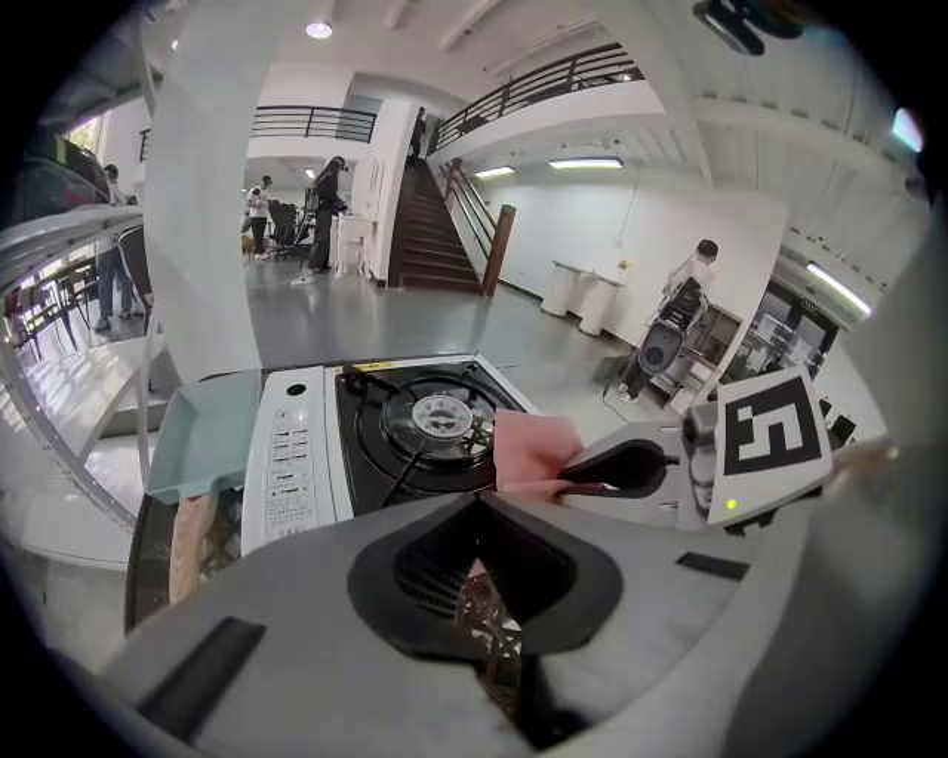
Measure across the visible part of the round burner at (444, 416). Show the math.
Actual span ≈ 6.8 cm
Opposite edges: (412, 416), (471, 416)
Apparent span = 471 - 412 = 59 px
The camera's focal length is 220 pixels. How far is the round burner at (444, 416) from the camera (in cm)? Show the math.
Depth = focal length · actual span / apparent span = 220 · 6.8 / 59 = 25.4 cm
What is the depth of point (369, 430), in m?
0.207
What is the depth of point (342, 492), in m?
0.146
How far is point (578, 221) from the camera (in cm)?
271.2
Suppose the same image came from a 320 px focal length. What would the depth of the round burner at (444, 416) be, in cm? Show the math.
Depth = focal length · actual span / apparent span = 320 · 6.8 / 59 = 36.9 cm
